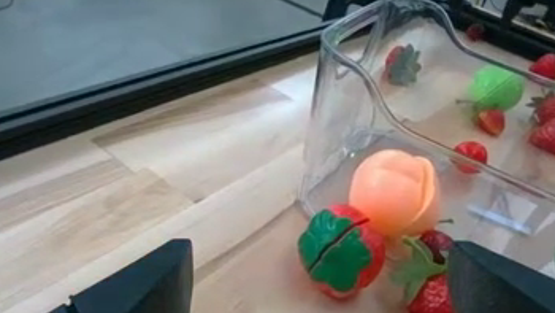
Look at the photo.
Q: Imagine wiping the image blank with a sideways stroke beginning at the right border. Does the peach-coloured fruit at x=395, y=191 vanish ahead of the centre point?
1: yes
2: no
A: 1
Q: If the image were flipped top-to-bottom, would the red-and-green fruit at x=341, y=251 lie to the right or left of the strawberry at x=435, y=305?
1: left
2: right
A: 1
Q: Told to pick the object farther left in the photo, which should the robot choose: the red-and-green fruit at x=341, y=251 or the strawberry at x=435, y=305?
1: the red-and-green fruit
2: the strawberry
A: 1
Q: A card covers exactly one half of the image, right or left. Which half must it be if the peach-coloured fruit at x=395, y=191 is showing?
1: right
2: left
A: 2
